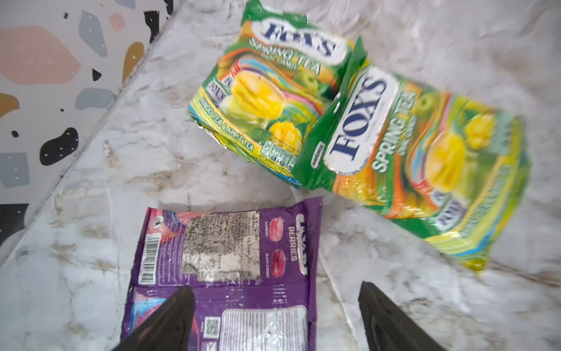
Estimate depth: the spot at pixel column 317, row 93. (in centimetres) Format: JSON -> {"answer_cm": 17.1}
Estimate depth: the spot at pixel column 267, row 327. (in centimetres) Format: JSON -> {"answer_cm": 13.6}
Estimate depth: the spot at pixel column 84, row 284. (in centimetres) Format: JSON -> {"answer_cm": 17.6}
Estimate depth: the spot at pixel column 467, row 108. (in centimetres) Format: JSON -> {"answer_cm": 16.5}
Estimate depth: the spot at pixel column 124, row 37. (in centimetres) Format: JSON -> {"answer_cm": 25.6}
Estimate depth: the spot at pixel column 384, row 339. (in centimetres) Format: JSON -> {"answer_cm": 7.3}
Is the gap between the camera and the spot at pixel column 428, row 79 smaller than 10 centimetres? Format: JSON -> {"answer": false}
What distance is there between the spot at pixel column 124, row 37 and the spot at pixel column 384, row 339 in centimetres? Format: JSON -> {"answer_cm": 38.0}
